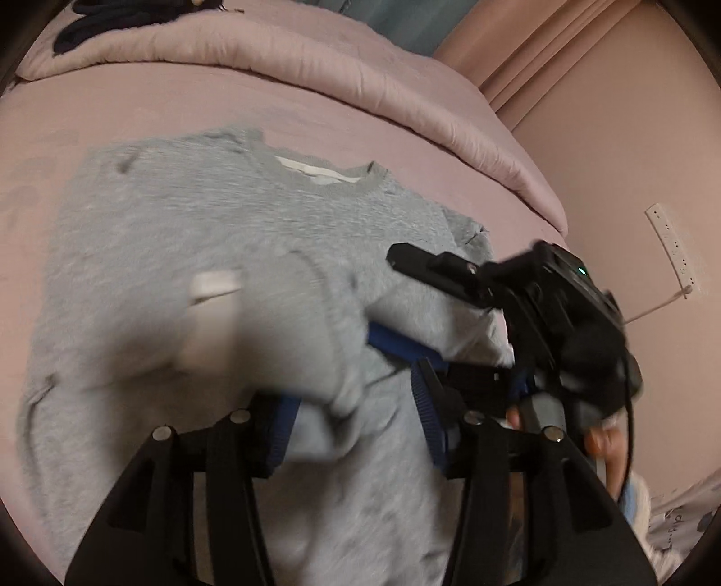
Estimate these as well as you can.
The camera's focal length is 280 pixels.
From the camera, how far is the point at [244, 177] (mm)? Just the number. 199
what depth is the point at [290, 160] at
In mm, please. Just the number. 234
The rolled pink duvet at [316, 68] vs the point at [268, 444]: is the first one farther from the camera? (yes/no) Yes
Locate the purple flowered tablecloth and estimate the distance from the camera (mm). Not in the image
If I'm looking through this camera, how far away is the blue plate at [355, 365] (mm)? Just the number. Not visible
